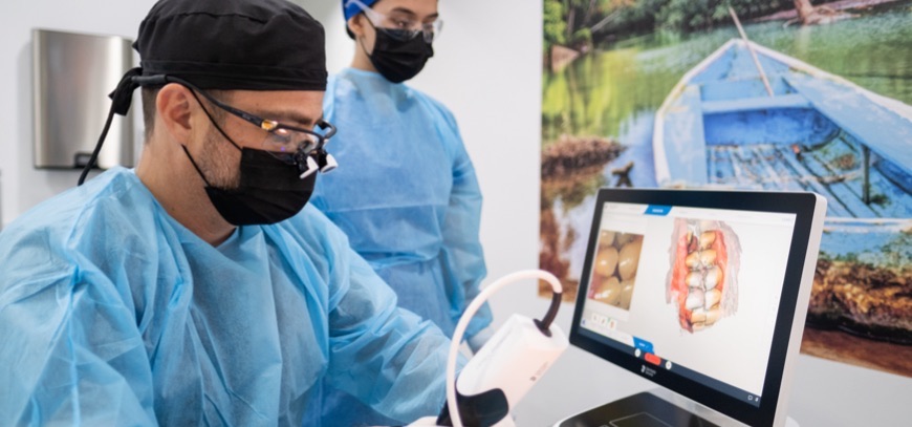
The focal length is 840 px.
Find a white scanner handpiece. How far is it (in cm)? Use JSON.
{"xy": [513, 360], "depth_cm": 86.5}
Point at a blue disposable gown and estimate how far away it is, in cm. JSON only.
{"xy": [405, 194], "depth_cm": 158.0}
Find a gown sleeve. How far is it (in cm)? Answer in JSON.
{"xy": [464, 237], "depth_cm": 169.8}
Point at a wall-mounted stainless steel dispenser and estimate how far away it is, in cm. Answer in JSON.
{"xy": [79, 99], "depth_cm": 215.2}
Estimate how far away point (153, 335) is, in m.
0.978
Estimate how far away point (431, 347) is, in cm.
116.5
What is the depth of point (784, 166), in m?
1.450
